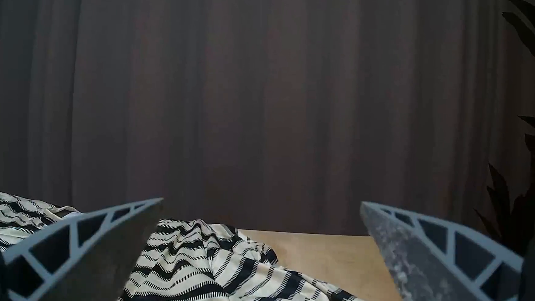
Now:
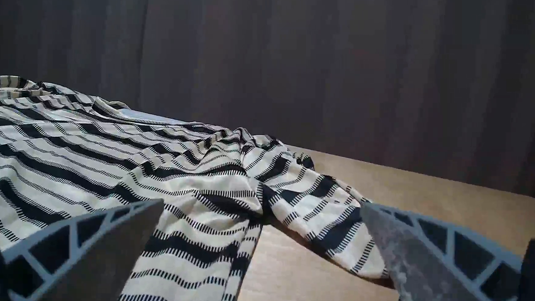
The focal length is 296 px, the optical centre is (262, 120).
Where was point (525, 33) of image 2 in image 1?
[434, 76]
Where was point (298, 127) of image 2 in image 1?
[242, 186]
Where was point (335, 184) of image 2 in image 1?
[302, 279]
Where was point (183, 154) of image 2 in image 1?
[153, 270]
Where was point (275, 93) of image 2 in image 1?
[216, 157]
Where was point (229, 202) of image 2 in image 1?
out of view
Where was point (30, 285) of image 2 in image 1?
on the gripper
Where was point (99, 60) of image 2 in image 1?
[25, 139]
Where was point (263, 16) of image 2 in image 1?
[196, 83]
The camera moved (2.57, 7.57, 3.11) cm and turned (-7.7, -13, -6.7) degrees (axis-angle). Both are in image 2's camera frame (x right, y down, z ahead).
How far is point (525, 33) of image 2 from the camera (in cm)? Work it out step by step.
Match in image 1: (434, 76)
Lens distortion: too large to triangulate
Depth by eye: about 79.7 cm
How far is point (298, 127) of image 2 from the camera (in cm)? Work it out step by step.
Match in image 1: (242, 186)
Lens distortion: small
Without the rotation = (242, 186) rotated by (7.7, 13, 6.7) degrees = (304, 147)
Disparity in y = 147 - 127 = 20 px
Pixels from centre = 147 - 120 = 27 px
Depth = (focal length * move down - pixels from centre * move ahead) / disparity = (296 * 7.57 - 27 * 3.11) / 20 = (2240.72 - 83.97) / 20 = 2156.75 / 20 = 107.8 cm
